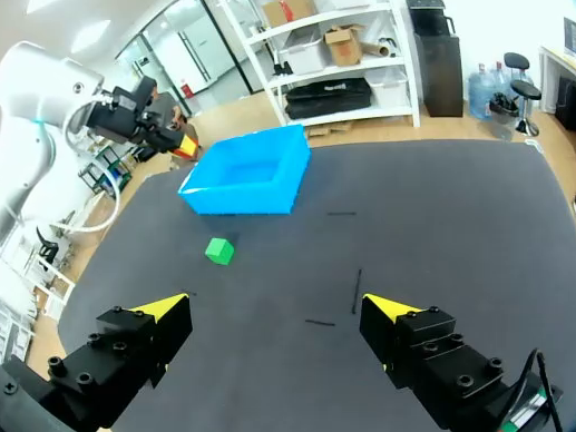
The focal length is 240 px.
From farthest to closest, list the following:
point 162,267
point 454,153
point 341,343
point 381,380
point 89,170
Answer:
point 89,170, point 162,267, point 454,153, point 341,343, point 381,380

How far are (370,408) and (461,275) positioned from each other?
0.18 meters

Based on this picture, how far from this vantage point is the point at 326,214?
14.00 inches

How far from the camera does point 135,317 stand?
69 mm

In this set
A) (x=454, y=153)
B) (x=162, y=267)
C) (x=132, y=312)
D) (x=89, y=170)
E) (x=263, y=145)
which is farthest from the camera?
(x=89, y=170)

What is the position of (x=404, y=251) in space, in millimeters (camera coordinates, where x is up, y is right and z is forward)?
(-44, 146, 268)

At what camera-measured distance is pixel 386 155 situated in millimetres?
393

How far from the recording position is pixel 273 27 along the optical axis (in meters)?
1.26

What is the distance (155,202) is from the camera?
0.61 meters

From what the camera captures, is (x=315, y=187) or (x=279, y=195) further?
(x=315, y=187)

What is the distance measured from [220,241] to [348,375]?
0.875 ft

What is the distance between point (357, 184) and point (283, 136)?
0.18m

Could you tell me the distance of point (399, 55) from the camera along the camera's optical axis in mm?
1243

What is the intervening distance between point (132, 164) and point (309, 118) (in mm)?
3212

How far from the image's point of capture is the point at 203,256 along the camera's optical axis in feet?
1.29

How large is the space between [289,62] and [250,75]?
2.18m

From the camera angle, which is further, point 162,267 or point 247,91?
point 247,91

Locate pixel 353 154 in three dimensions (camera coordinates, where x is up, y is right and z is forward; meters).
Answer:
(0.118, 0.125, 0.428)

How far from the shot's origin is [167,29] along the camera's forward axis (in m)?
2.58

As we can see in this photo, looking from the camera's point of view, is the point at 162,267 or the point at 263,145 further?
the point at 263,145

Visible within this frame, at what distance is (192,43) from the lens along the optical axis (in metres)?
2.83

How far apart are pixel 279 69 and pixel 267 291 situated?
180.9 cm

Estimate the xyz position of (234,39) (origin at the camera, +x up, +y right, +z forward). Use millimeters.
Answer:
(2668, -790, 2759)
